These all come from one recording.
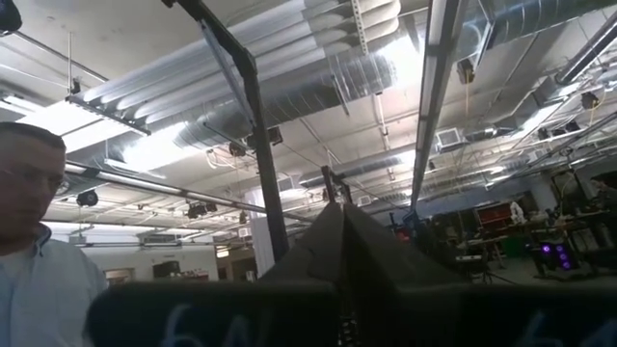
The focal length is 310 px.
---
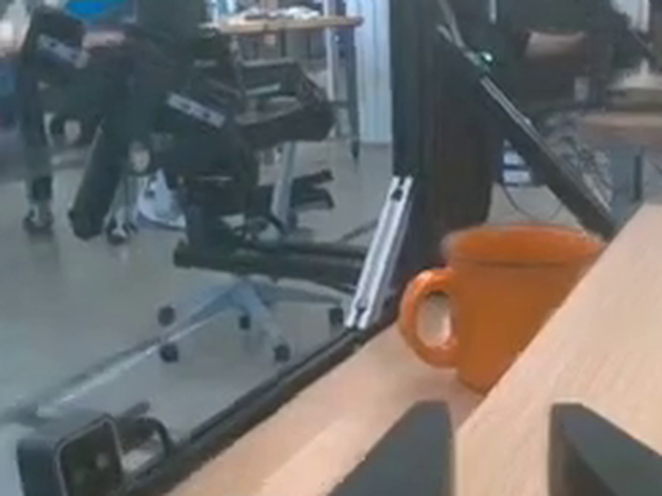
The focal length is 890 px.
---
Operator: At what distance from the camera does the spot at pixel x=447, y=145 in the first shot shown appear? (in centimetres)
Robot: 474 cm.
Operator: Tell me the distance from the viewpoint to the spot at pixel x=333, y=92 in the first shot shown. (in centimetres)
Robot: 284 cm.
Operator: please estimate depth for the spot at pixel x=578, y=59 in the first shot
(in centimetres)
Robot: 328 cm.
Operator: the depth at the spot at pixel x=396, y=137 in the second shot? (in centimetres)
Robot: 80 cm.
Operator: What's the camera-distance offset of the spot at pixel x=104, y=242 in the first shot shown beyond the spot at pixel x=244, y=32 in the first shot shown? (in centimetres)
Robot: 259 cm.
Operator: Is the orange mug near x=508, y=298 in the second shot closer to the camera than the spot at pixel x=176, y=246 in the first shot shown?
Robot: Yes.
